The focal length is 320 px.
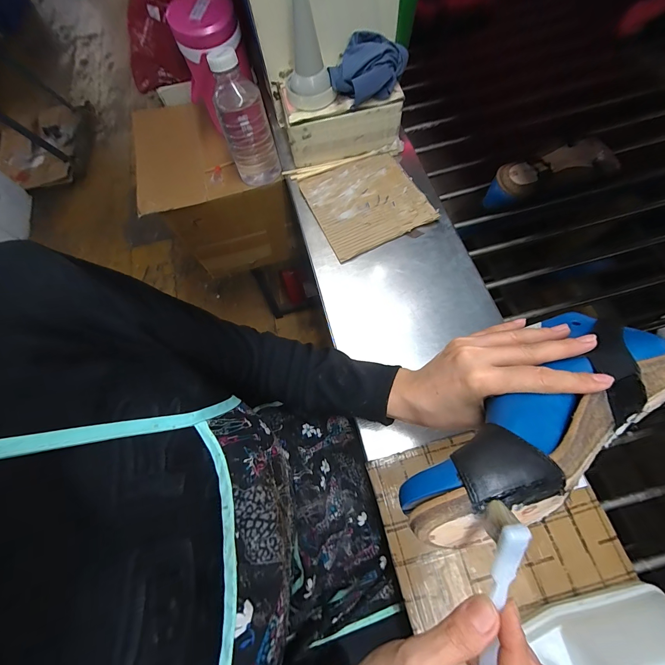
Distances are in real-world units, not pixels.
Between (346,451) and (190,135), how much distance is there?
2.674 ft

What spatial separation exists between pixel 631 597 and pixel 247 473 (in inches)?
15.62

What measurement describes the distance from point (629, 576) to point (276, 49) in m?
0.912

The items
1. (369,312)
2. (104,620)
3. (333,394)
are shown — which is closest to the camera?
(104,620)

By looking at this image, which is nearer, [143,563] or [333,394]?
[143,563]

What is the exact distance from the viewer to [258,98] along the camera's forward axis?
574mm

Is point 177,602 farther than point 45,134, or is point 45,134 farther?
point 45,134

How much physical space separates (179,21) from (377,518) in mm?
882

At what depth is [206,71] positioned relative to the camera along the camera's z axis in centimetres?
58.7

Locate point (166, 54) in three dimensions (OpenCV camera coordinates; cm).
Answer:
(-37.6, -63.0, 69.3)

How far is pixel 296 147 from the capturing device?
54.0 cm

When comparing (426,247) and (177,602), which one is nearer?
(177,602)

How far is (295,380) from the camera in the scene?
348 mm

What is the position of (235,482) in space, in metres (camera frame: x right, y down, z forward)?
(-0.062, 0.096, 0.207)

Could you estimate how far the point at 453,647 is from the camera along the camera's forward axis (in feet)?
0.589

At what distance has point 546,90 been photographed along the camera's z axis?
0.678m

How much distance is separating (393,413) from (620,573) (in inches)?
11.82

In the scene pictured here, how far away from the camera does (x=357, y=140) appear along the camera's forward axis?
1.809 feet

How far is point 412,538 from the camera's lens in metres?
0.359

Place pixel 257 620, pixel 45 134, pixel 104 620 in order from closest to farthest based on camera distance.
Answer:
pixel 104 620, pixel 257 620, pixel 45 134

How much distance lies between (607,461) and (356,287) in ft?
2.036

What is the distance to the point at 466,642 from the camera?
17.9 centimetres

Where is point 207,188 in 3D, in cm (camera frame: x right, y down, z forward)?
(-28.3, -32.6, 70.5)
